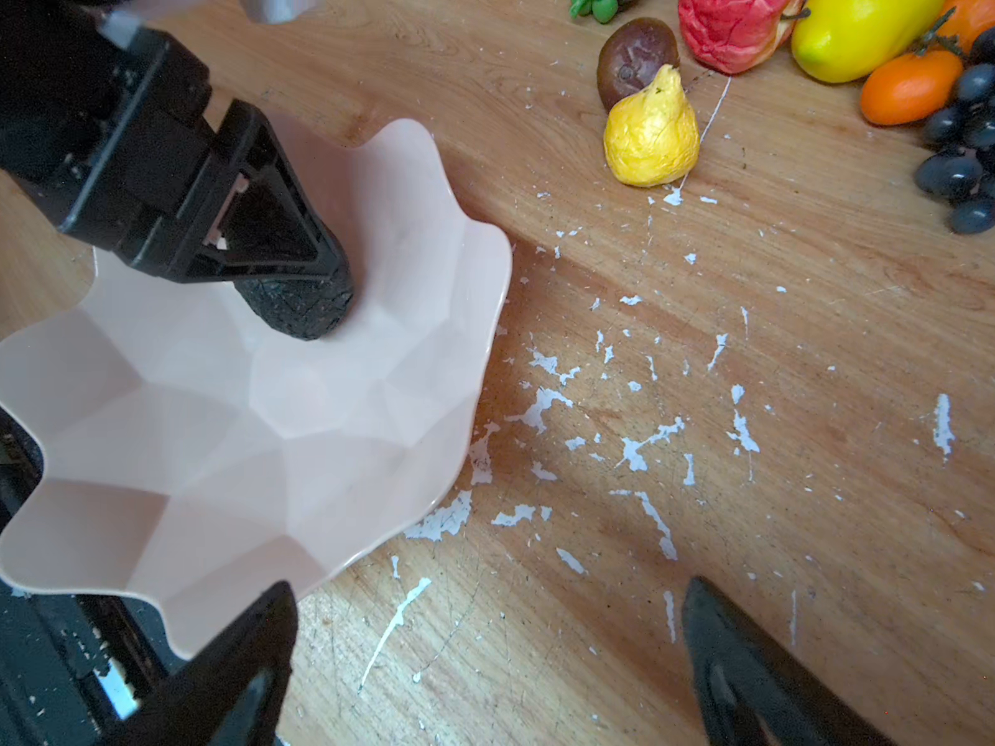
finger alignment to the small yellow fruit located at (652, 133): 94mm to the right and 88mm up
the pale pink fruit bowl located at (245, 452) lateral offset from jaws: 133mm to the left
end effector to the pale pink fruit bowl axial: 125mm
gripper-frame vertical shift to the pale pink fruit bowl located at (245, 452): 59mm down
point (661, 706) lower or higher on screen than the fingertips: lower
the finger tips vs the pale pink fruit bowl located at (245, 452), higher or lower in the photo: lower
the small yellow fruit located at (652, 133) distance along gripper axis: 202mm
